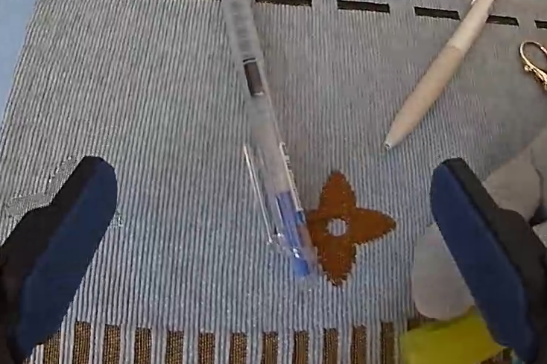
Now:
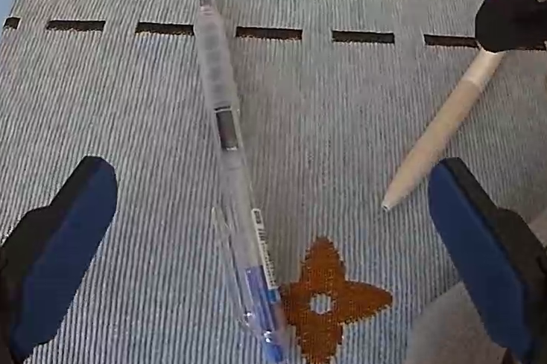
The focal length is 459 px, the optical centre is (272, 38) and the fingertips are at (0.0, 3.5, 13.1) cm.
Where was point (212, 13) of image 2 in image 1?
out of view
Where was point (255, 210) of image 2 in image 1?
[282, 144]
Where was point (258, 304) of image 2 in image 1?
[286, 226]
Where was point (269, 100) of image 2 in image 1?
[286, 56]
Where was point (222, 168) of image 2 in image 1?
[251, 111]
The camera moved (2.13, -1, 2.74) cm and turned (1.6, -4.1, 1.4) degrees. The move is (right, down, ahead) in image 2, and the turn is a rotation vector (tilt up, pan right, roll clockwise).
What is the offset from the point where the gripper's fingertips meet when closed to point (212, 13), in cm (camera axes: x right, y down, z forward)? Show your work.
Match in image 1: out of view, so can't triangulate
Depth ≈ 17.8 cm
Right of the camera = (x - centre x) * depth / focal length = (212 - 272) * 17.8 / 459 = -2.3 cm
Down from the camera = (y - centre y) * depth / focal length = (13 - 38) * 17.8 / 459 = -1.0 cm
Offset = (right, down, depth) - fingertips = (-2.3, -1.0, 17.8) - (0.0, 3.5, 13.1) = (-2.3, -4.5, 4.7) cm
If I closed now, would that point be between the fingertips? no
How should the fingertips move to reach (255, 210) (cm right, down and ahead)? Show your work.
Match in image 1: (282, 144)
Lens distortion: small
Without the rotation = (282, 144) rotated by (-1.6, 4.1, -1.4) degrees = (318, 157)
Parallax in x = 318 - 255 = 63 px
Pixels from centre = 318 - 272 = 46 px
Depth = (focal length * move right - pixels from centre * move ahead) / parallax = (459 * 2.13 - 46 * 2.74) / 63 = (977.67 - 126.04) / 63 = 851.63 / 63 = 13.5 cm
Right of the camera ≈ -0.5 cm
Down from the camera ≈ 5.3 cm
Offset = (right, down, depth) - fingertips = (-0.5, 5.3, 13.5) - (0.0, 3.5, 13.1) = (-0.5, 1.8, 0.4) cm
If I closed now, would that point be between the fingertips? no
